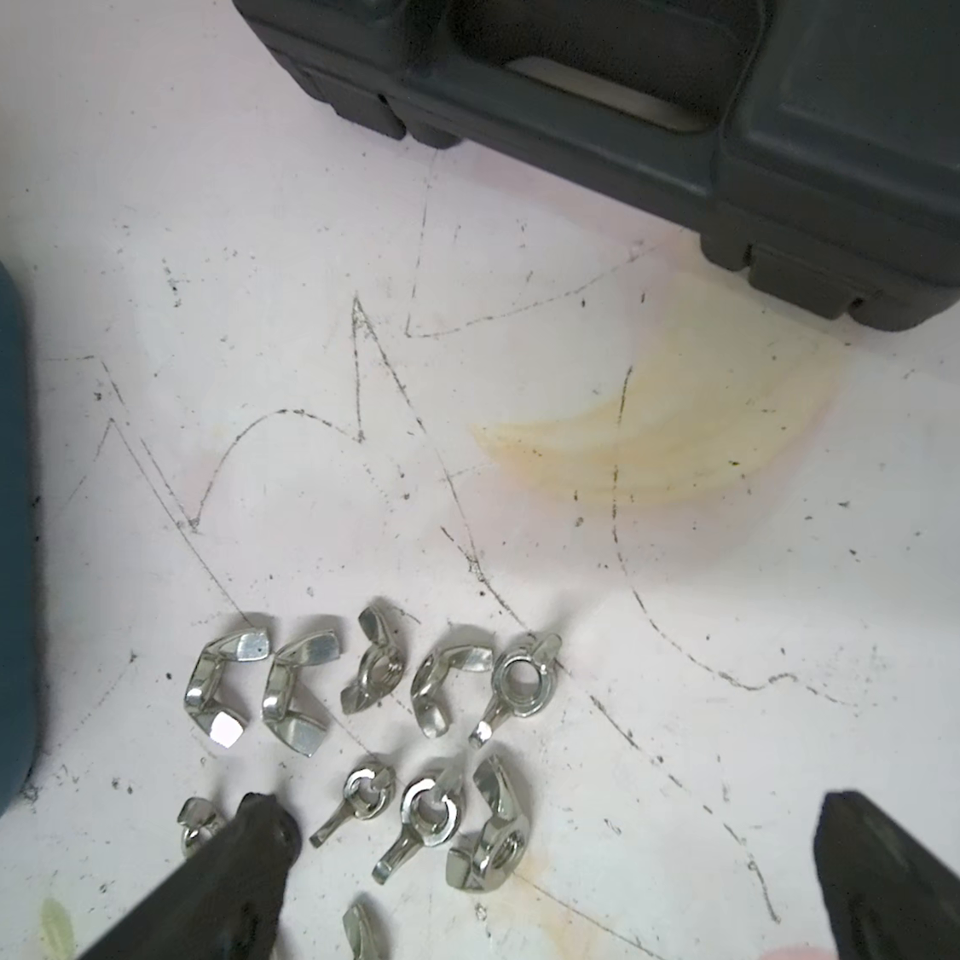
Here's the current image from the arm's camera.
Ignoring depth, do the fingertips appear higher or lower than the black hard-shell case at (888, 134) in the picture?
The fingertips are lower in the picture.

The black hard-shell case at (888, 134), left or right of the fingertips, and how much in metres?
The horizontal offset in the image from the tool tip to the black hard-shell case at (888, 134) is 0.070 m to the right.

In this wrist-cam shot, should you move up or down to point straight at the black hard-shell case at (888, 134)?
In the camera picture, the jaws need to travel toward the black hard-shell case at (888, 134) by going up.

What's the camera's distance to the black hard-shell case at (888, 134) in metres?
The black hard-shell case at (888, 134) sits 0.120 m from the camera.

